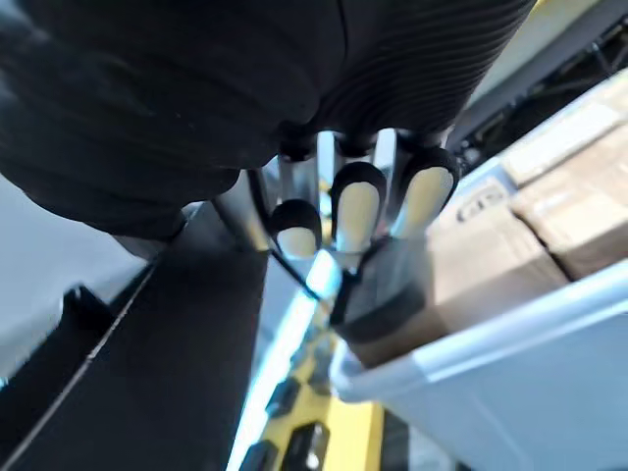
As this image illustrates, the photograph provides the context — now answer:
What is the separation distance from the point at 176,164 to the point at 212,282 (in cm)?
4.1

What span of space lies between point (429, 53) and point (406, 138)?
0.111ft

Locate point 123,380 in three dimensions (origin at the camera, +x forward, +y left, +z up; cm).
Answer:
(7.4, 4.6, -3.3)

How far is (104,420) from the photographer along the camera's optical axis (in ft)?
0.226

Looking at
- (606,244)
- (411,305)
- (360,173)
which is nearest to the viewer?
(360,173)

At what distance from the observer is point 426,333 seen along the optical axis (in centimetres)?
32.3

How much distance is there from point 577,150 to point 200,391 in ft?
1.383

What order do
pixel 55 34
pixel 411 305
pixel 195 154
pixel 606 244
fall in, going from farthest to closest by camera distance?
pixel 411 305 → pixel 606 244 → pixel 195 154 → pixel 55 34

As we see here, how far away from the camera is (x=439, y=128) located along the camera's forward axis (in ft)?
0.276

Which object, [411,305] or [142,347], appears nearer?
[142,347]

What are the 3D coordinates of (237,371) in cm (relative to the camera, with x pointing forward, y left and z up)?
(8.1, 1.9, -3.3)

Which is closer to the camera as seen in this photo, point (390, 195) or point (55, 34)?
point (55, 34)

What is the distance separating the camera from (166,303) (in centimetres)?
8.3

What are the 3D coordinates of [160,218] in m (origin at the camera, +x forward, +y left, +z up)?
(0.084, 0.041, 0.008)

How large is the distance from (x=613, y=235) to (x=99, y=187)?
1.097 feet

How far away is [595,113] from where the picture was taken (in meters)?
0.346

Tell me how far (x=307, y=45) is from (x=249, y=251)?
2.97 inches

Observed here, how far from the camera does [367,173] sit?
3.88 inches

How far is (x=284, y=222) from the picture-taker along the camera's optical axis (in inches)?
4.11

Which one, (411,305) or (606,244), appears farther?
(411,305)

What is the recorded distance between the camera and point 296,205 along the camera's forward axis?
0.357 feet

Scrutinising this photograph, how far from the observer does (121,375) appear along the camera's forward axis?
7.5cm

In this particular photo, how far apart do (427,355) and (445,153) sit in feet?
0.808
